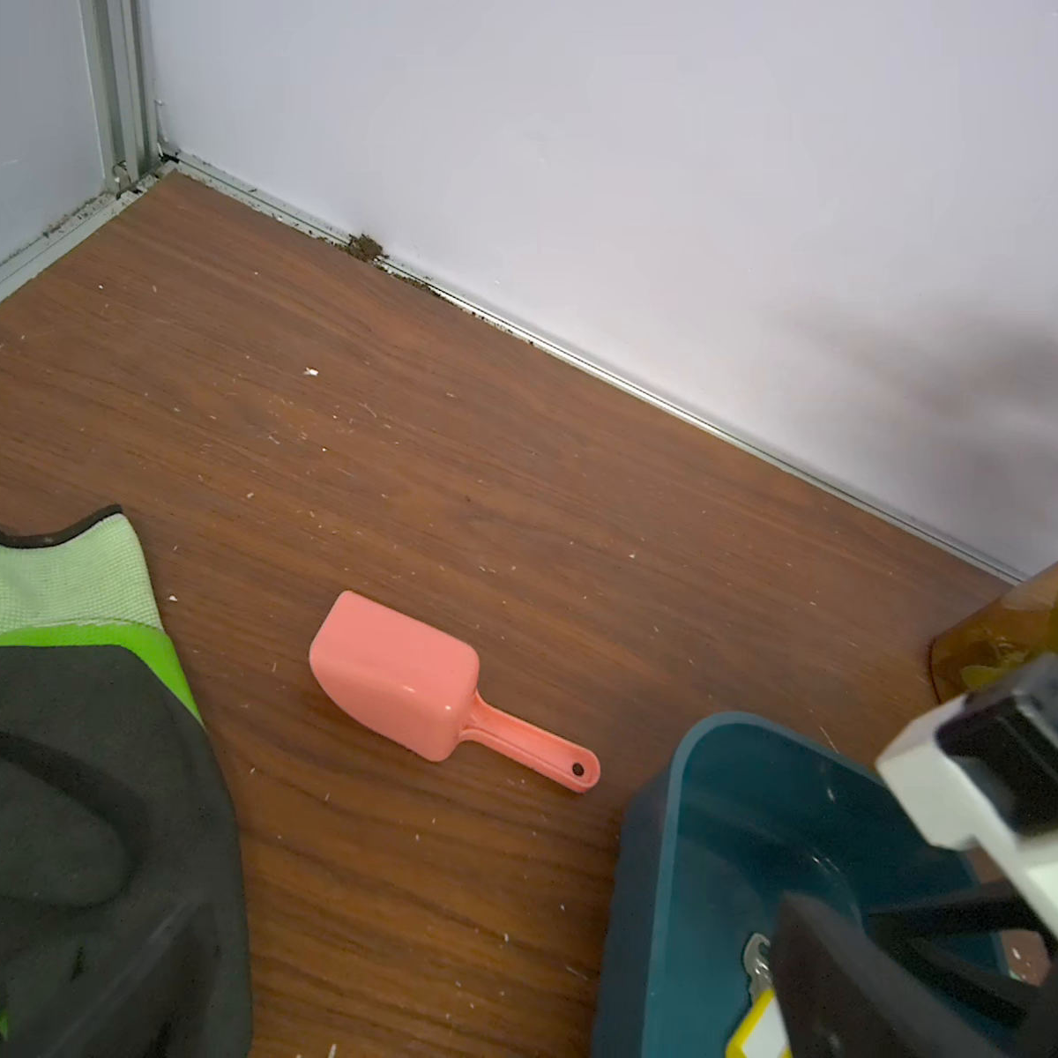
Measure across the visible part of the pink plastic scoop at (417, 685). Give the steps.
Actual span ≈ 15.4 cm
Opposite edges: (318, 633), (597, 780)
Apparent span = √((597 - 318)² + (780 - 633)²) = 315 px
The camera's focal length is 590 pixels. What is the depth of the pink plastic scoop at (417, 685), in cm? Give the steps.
Distance from the camera = focal length × actual span / apparent span = 590 × 15.4 / 315 = 28.8 cm
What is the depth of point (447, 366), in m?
0.448
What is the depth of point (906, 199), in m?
0.412
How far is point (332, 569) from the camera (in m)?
0.322
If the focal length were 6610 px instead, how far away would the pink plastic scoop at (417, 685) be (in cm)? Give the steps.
Distance from the camera = focal length × actual span / apparent span = 6610 × 15.4 / 315 = 323.2 cm
